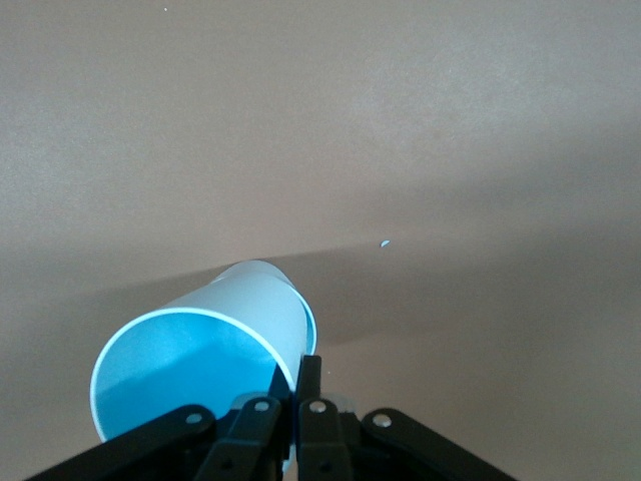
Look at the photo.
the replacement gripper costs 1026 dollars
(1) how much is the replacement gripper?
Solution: the replacement gripper costs 1026 dollars.
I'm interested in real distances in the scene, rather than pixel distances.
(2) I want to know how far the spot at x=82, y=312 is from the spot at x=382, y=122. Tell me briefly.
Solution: ~10.2 inches
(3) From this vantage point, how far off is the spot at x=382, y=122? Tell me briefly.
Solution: 11.3 inches from the camera.
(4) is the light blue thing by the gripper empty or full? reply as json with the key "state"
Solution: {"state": "empty"}
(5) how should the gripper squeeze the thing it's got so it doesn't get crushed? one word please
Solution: gently
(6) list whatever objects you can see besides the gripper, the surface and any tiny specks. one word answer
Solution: cup
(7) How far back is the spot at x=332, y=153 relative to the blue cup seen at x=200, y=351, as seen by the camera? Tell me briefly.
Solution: I'd say 3.5 inches.
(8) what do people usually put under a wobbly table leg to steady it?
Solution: a folded piece of paper
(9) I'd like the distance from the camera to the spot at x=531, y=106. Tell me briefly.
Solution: The camera is 11.8 inches from the spot at x=531, y=106.
